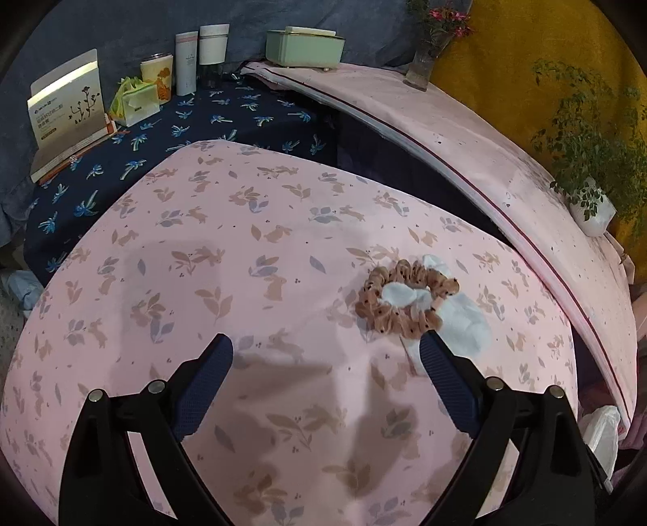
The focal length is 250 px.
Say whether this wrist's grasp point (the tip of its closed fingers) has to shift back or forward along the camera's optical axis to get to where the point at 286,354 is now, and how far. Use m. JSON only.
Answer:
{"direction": "forward", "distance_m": 0.034}

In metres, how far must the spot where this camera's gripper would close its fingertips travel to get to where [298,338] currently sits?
0.050

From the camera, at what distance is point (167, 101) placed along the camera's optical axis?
1.438 ft

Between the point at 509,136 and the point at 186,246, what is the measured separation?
107.2 centimetres

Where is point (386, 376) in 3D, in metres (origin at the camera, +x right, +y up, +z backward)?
(0.046, -0.084, -0.167)

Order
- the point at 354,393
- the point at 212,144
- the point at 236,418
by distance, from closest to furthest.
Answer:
the point at 236,418 < the point at 354,393 < the point at 212,144

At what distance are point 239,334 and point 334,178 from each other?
21.8 cm

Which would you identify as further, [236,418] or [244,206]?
[244,206]

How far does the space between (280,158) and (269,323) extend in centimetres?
22.8

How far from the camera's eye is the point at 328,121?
1.686 ft

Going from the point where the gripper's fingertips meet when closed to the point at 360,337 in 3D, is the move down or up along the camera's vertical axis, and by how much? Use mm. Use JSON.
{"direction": "down", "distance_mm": 21}

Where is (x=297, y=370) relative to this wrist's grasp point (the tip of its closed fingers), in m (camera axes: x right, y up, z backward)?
(-0.018, -0.039, -0.028)

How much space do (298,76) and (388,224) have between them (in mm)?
459

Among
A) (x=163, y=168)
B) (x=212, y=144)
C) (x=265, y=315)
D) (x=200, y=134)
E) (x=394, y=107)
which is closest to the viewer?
(x=265, y=315)

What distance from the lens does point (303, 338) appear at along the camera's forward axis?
0.173 metres

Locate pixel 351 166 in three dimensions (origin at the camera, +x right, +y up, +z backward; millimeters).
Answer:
(72, 255, -626)

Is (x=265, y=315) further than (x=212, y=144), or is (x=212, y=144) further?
(x=212, y=144)

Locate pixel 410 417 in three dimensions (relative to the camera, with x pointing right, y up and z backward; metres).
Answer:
(0.064, -0.114, -0.150)

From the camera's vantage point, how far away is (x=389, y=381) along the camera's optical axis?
165 mm

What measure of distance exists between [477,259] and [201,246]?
0.993 ft

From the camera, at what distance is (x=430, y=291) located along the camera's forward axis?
0.581ft

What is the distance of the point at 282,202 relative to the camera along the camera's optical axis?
25.5cm

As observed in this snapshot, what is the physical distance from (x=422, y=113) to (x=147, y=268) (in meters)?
0.591

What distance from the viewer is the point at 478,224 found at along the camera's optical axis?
0.323 meters

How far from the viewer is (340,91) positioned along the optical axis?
41.5 centimetres

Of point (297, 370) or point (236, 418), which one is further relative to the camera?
point (297, 370)

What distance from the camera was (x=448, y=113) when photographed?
56.1cm
